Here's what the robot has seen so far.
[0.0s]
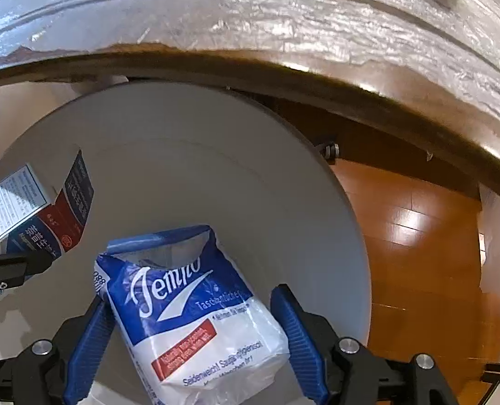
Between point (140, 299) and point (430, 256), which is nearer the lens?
point (140, 299)
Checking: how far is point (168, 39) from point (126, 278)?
84 mm
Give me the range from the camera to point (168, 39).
80 mm
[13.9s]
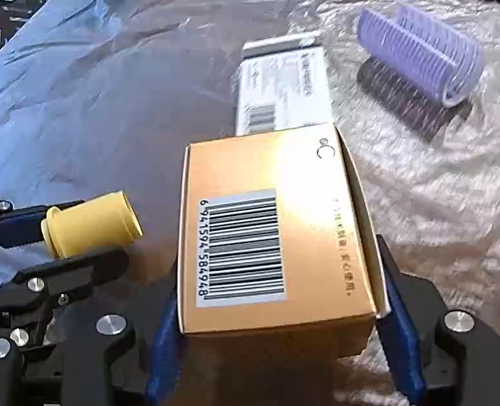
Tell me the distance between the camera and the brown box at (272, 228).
96 mm
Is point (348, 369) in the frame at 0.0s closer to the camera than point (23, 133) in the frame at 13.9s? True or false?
true
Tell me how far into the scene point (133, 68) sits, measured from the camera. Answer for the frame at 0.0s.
81 mm
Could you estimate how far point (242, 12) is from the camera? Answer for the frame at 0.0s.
85 mm
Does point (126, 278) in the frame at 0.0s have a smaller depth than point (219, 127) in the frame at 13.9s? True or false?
true
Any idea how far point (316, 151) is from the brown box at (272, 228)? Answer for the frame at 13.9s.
25 mm
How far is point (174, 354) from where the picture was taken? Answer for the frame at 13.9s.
87 mm
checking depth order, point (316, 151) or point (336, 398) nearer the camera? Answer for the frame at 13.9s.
point (316, 151)
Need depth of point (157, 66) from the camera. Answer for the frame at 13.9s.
278 mm
